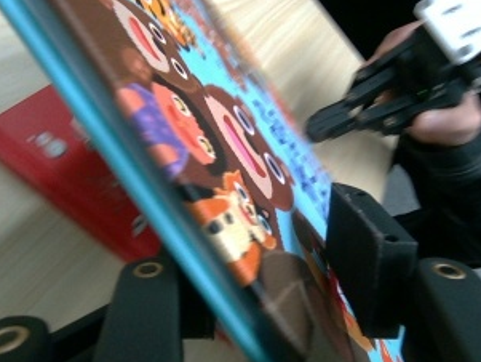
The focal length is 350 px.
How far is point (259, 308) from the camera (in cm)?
6.3
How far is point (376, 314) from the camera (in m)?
0.077
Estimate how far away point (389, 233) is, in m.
0.075
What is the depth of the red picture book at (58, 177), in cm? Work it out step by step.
Real size: about 8.1 cm
Opposite edges: (11, 109), (106, 246)
Size in the image = sqrt((106 - 11)^2 + (246 - 109)^2) = 167 px
Depth = focal length * real size / size in the image = 350 * 8.1 / 167 = 17.0 cm
